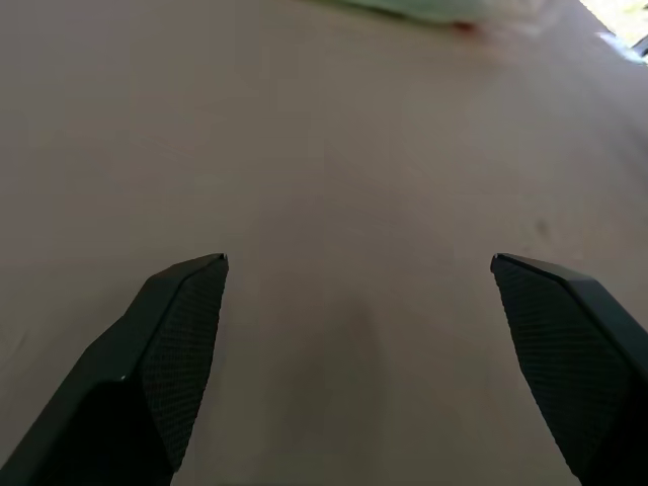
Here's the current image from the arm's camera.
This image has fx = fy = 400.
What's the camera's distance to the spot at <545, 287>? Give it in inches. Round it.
3 inches
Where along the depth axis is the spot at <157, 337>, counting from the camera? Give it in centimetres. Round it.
6 centimetres
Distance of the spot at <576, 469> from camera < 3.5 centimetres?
nope
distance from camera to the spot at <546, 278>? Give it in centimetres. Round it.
8 centimetres
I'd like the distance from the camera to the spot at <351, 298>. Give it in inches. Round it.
5 inches
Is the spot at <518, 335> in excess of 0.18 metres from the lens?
nope
